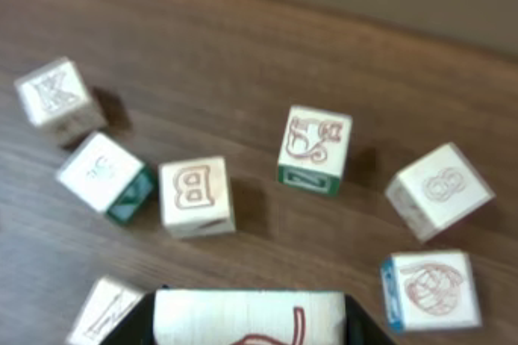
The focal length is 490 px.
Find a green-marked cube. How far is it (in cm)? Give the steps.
Position in the image: (312, 153)
Edges: (306, 190), (321, 111)
Size in the image = sqrt((321 - 306)^2 + (190 - 111)^2) = 80 px
Real size: about 4.0 cm
Distance = focal length * real size / size in the image = 490 * 4.0 / 80 = 24.5 cm
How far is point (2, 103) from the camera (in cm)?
28.2
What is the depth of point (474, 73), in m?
0.27
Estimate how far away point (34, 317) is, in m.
0.23
